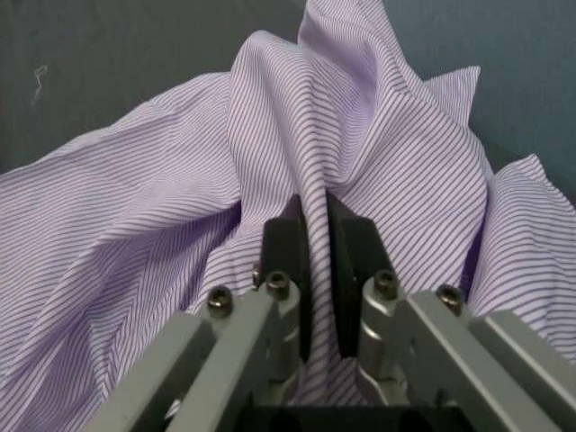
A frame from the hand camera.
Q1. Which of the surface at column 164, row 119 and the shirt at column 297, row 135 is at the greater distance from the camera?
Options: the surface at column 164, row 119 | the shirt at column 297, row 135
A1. the surface at column 164, row 119

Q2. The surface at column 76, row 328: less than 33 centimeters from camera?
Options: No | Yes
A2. Yes

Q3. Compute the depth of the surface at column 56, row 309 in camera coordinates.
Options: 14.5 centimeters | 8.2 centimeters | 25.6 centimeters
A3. 14.5 centimeters

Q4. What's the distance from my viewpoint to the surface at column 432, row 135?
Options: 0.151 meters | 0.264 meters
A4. 0.151 meters

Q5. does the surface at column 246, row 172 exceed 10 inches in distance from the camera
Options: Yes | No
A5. No

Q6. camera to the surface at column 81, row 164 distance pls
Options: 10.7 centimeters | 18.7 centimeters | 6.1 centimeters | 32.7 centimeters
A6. 18.7 centimeters

